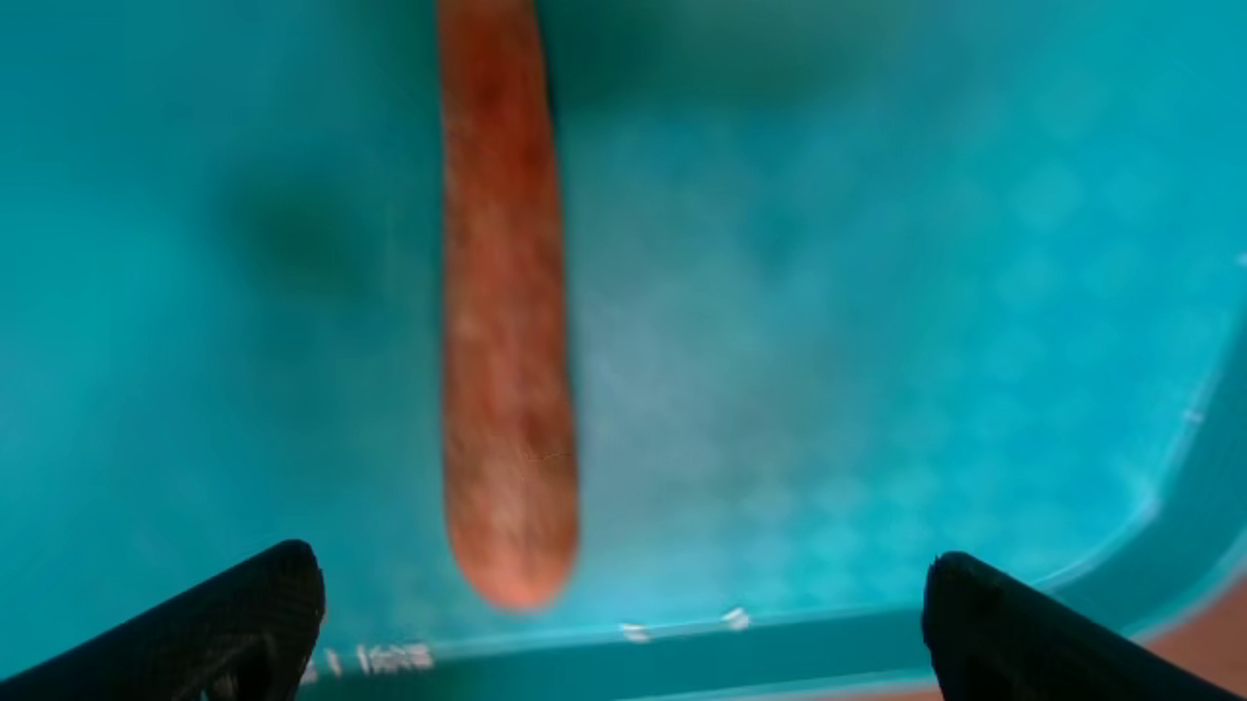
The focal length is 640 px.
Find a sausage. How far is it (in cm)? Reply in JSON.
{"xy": [509, 439], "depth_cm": 11.2}
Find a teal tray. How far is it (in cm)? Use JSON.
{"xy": [903, 191], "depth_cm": 11.8}
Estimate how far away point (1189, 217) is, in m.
0.123
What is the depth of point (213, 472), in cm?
14.4
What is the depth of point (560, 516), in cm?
12.4
